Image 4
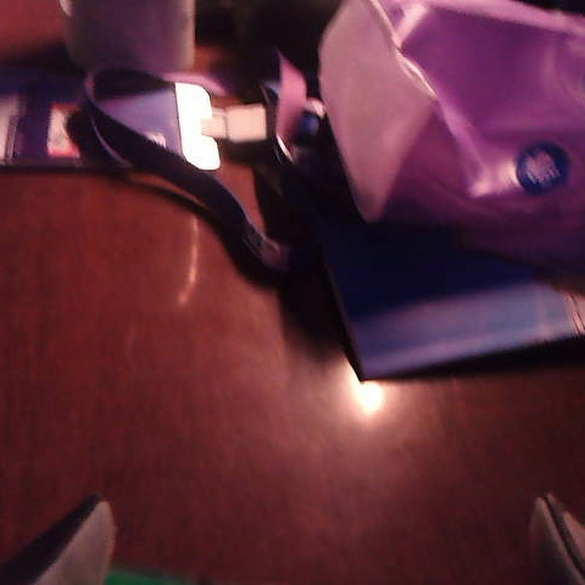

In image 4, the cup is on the left.
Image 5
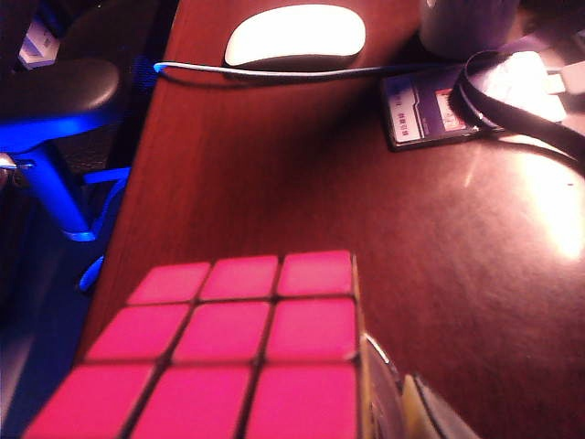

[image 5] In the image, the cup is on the right.
